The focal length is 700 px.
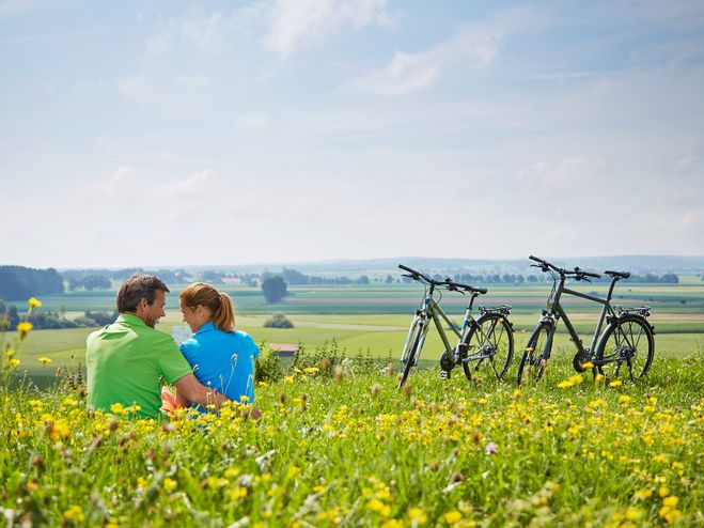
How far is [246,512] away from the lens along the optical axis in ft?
11.6

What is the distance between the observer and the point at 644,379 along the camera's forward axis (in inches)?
415

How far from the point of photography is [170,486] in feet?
10.5

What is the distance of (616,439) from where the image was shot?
15.2 feet

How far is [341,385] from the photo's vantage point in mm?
9374

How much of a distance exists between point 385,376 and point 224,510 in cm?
696

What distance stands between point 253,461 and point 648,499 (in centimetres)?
230

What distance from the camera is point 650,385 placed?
1017 cm

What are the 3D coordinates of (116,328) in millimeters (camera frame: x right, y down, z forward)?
(-1796, 495, 5353)

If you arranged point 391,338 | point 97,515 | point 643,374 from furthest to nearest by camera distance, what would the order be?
1. point 391,338
2. point 643,374
3. point 97,515

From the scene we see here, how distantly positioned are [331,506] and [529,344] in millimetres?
6486

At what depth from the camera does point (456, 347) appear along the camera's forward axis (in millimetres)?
9948

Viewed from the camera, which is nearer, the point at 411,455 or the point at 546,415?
the point at 411,455

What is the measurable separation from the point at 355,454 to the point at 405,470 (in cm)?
76

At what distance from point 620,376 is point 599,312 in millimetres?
1074

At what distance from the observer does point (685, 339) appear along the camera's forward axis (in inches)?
889

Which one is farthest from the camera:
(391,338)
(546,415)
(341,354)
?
(391,338)

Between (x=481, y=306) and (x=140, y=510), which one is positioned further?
(x=481, y=306)

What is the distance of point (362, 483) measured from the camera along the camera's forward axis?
357cm

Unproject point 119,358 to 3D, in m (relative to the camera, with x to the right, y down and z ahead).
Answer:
(-1.75, 0.71, 5.28)

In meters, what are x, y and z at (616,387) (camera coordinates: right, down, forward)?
(3.54, 1.65, 9.46)

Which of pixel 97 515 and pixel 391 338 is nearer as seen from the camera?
pixel 97 515

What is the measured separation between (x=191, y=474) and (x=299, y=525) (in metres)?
1.07
